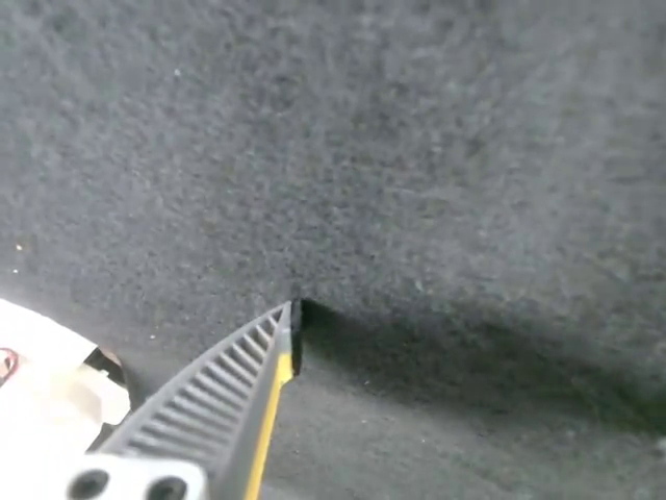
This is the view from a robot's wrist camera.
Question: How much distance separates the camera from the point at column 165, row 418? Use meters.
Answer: roughly 0.088 meters

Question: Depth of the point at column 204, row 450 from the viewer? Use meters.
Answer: roughly 0.080 meters

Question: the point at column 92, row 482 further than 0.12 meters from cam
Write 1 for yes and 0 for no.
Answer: 0

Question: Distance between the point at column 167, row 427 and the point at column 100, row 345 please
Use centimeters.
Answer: roughly 14.9 centimeters

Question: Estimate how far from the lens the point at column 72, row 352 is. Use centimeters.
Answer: roughly 21.8 centimeters

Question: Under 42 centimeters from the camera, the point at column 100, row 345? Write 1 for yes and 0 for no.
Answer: 1

